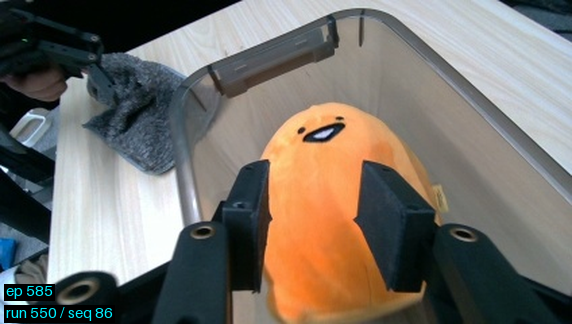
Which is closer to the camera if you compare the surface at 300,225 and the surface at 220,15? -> surface at 300,225
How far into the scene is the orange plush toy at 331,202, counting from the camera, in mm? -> 161
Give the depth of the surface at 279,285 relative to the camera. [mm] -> 164
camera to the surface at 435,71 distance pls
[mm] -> 173
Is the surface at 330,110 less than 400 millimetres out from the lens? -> Yep.
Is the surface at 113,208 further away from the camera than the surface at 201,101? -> Yep.
